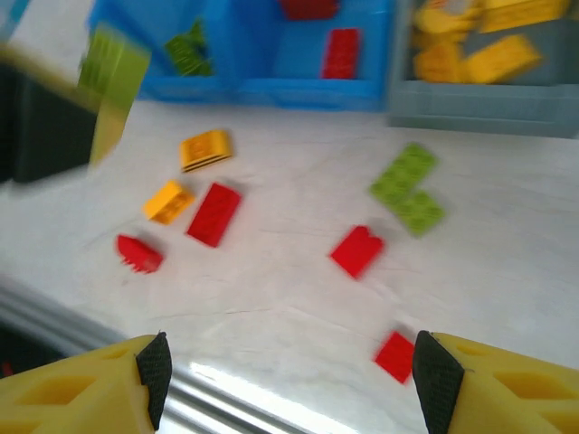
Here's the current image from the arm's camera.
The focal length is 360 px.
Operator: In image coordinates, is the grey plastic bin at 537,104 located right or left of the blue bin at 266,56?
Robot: right
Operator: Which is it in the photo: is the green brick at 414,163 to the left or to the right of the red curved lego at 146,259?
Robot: right
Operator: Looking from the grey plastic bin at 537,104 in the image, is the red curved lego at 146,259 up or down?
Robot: down
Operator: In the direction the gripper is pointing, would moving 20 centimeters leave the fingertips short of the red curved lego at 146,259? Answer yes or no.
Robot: yes
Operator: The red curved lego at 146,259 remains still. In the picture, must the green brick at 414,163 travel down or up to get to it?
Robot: down
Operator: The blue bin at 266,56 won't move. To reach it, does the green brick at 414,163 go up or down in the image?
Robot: up
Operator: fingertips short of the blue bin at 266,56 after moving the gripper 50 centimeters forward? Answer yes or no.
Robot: no
